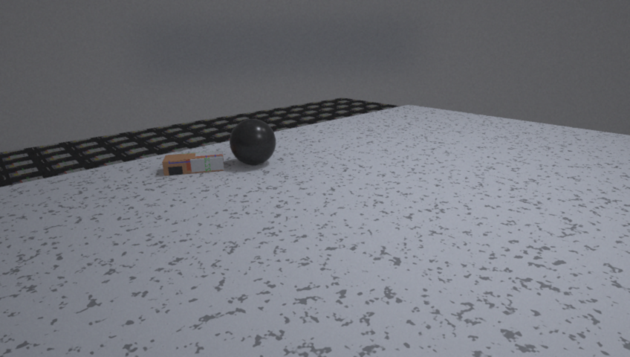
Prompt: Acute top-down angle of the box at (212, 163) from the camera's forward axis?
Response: around 78 degrees

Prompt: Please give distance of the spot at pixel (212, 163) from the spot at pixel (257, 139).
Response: around 7.2 centimetres

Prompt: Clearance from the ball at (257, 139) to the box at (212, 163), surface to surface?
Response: around 1.3 centimetres

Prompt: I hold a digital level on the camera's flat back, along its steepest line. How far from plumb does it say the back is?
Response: around 20 degrees

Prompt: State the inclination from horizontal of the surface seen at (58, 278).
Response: around 0 degrees

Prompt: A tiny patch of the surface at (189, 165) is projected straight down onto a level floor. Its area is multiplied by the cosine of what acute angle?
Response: around 90 degrees

